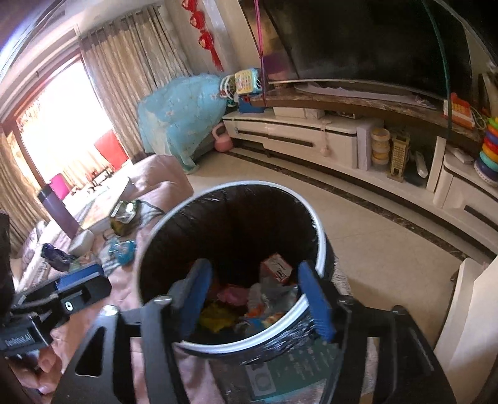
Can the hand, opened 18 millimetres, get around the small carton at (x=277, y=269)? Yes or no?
No.
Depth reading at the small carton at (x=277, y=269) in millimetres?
269 millimetres.
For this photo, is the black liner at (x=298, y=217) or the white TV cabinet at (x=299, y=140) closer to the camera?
The black liner.
